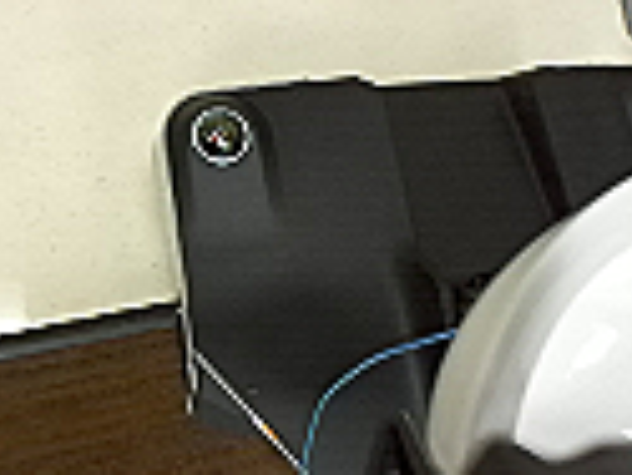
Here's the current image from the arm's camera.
### depth of the surface at x=2, y=260
Give it in m. Digits only.
0.681

### depth of the surface at x=2, y=58
Give it in m. Digits only.
0.706

### depth of the surface at x=260, y=88
Give it in m. Digits only.
0.467

### depth of the surface at x=230, y=250
Give it in m. Digits only.
0.432

### depth of the surface at x=508, y=406
Give it in m. Digits only.
0.151

### depth of the surface at x=93, y=270
Give it in m. Digits only.
0.694

